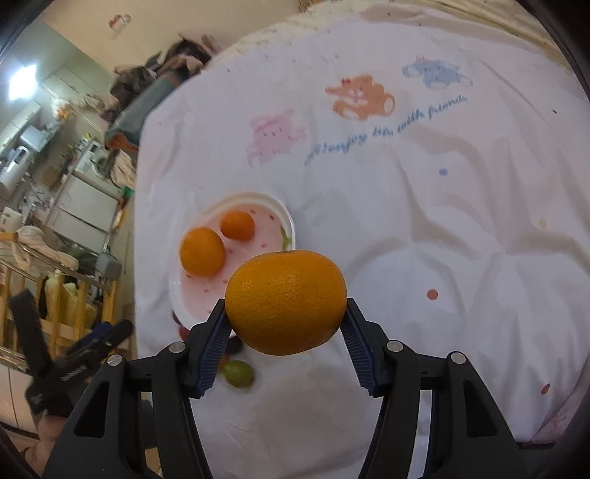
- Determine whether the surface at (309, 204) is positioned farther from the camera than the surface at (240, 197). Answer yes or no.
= No
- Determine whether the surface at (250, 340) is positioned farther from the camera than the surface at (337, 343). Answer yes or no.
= No
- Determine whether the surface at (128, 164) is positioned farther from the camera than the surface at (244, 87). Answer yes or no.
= Yes
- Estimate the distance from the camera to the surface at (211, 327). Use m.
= 0.086
